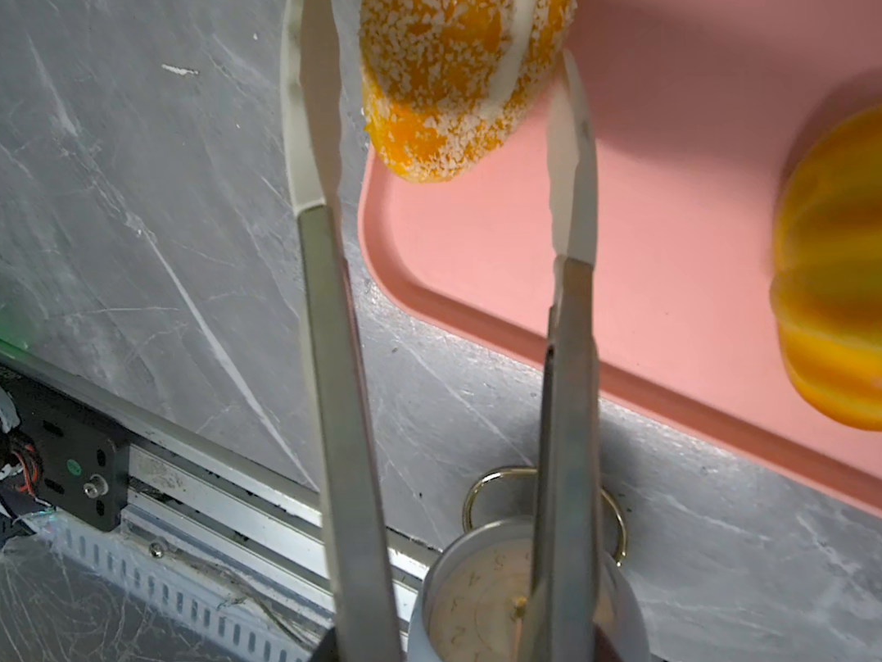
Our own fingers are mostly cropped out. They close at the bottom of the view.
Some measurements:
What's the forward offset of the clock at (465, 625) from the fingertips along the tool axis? 3 inches.
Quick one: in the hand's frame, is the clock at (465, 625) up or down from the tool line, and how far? Down by 3 inches.
